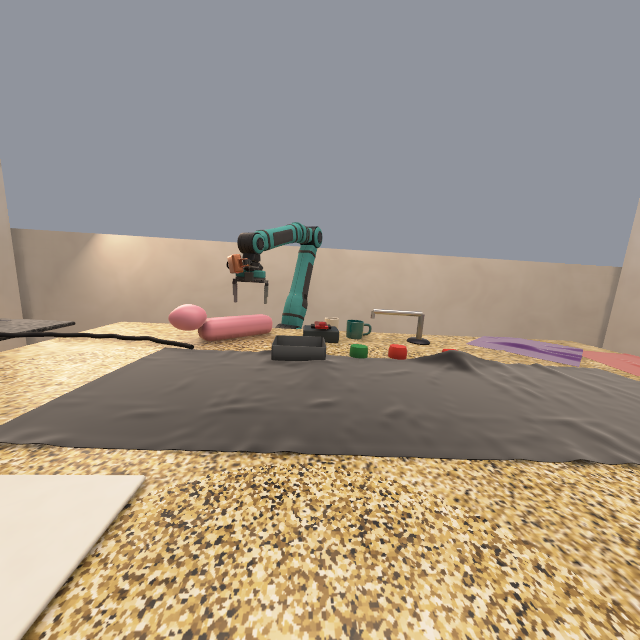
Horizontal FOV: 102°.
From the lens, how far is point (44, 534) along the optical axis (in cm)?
23.2

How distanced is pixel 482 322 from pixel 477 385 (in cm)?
193.4

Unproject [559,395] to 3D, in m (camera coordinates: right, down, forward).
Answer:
(0.578, 0.182, 0.618)

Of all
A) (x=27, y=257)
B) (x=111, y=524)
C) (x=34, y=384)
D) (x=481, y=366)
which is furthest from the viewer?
(x=27, y=257)

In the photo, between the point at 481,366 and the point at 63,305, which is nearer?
the point at 481,366

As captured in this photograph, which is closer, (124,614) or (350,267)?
(124,614)

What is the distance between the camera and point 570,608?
0.678 ft

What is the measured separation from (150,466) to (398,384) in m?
0.51

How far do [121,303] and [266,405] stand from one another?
219.7cm

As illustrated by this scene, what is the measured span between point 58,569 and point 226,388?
35.4cm

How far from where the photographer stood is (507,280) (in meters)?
2.22

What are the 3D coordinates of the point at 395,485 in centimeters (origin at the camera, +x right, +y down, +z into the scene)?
(9.4, 20.7, 32.1)

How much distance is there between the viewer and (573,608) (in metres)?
0.21

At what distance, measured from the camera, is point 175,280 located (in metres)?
2.06

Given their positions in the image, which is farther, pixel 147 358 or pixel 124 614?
pixel 147 358

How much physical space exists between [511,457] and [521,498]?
0.08 metres

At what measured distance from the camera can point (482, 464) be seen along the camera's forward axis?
1.205ft

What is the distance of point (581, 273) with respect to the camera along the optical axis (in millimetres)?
2251

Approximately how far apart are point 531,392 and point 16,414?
3.386 ft

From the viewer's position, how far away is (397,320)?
7.310ft

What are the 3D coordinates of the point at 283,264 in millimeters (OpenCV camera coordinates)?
(-298, -453, 2092)

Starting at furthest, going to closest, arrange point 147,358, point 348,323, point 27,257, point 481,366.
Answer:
point 27,257 → point 348,323 → point 481,366 → point 147,358

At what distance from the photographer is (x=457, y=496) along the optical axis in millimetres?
309
